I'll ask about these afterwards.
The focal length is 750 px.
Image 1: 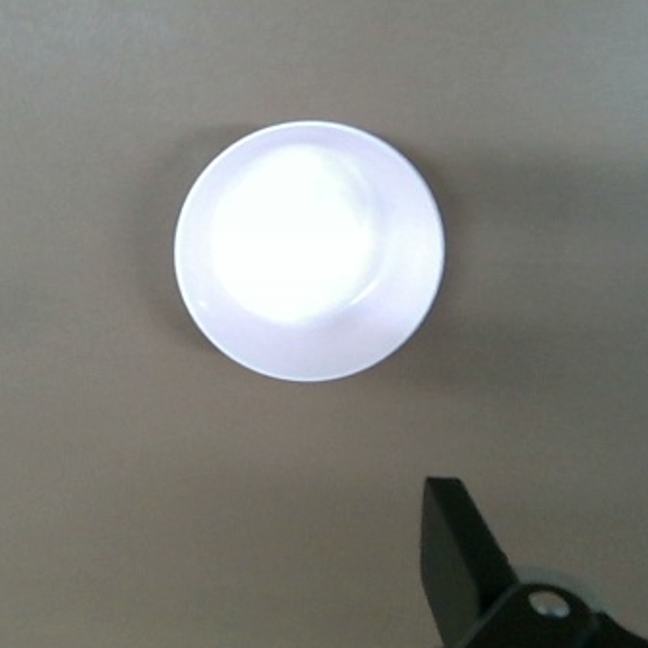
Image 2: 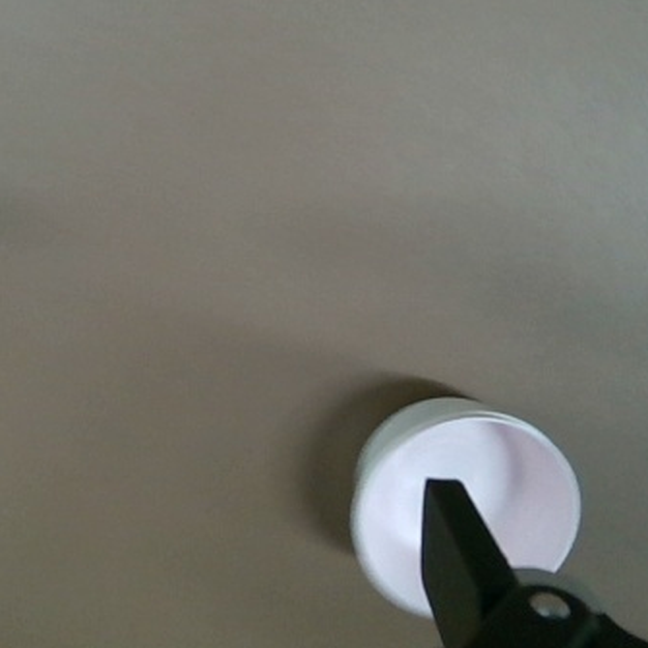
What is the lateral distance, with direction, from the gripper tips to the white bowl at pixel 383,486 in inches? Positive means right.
+3.2
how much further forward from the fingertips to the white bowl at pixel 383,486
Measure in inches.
8.9
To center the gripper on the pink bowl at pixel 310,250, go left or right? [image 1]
right
